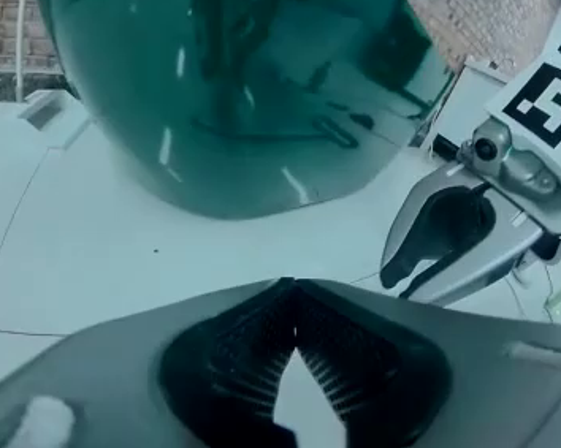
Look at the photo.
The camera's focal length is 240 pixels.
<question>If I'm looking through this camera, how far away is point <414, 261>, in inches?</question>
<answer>7 inches</answer>
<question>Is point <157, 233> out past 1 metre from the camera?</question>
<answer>No</answer>
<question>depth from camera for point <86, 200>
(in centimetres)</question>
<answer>44 centimetres</answer>
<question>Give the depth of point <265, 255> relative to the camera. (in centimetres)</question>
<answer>53 centimetres</answer>
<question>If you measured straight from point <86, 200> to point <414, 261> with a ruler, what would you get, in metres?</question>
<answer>0.59 metres</answer>
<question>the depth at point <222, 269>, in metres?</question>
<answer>0.46 metres</answer>
